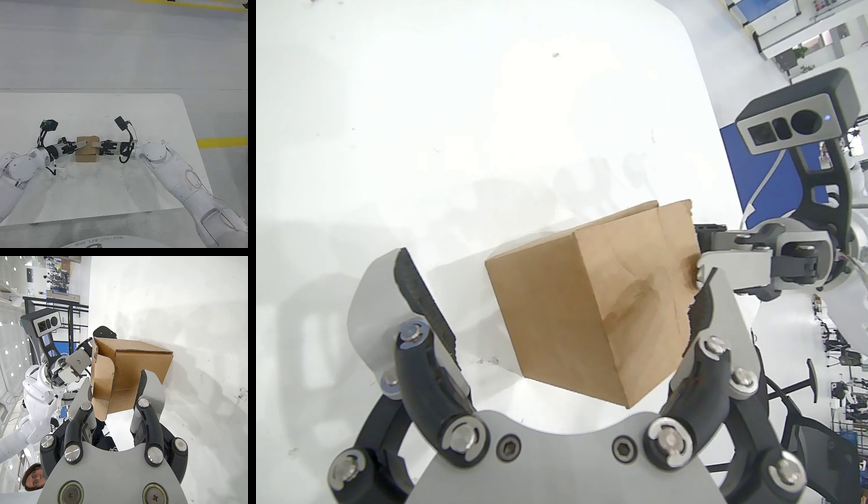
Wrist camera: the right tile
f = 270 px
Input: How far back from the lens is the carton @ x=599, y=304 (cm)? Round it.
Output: 11 centimetres
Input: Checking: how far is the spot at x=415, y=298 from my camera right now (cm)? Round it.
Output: 9 centimetres
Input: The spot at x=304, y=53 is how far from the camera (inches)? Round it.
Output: 5 inches
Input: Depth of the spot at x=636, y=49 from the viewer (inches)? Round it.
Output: 14 inches
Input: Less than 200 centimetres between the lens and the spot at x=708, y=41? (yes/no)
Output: no
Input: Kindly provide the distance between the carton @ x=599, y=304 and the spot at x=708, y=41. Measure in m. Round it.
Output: 4.31 metres
